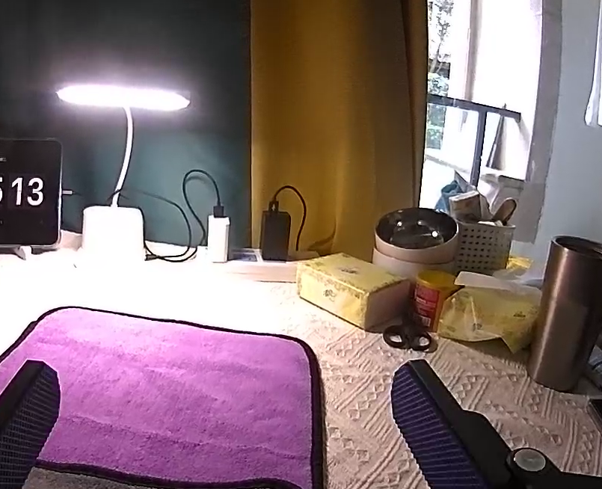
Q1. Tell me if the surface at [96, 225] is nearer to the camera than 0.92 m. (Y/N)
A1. Y

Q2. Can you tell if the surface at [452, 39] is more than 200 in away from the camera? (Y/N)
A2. N

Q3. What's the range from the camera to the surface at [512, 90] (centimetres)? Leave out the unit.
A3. 229.6

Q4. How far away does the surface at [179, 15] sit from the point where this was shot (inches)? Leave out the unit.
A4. 23.8

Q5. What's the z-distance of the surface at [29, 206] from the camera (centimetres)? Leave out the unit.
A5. 62.4

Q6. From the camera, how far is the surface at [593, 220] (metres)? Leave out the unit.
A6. 2.242

